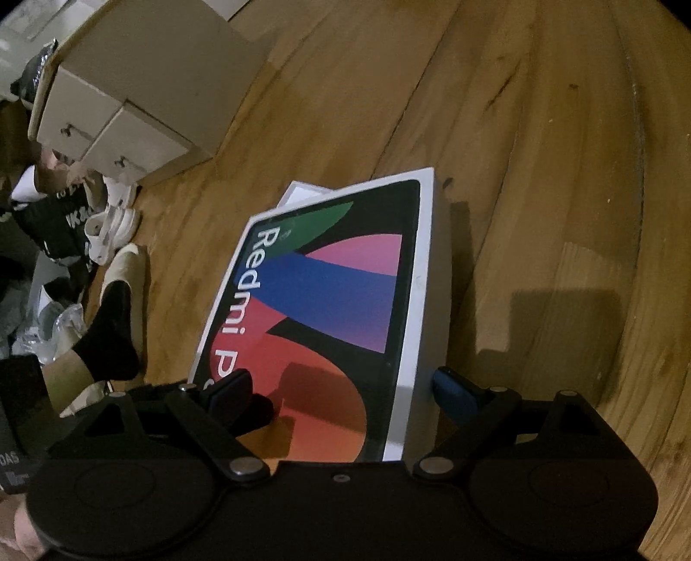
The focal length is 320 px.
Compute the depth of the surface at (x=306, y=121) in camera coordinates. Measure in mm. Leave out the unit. 394
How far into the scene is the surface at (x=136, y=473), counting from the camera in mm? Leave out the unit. 47
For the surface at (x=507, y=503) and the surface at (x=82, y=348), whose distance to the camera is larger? surface at (x=82, y=348)
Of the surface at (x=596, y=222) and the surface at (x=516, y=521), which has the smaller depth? surface at (x=516, y=521)
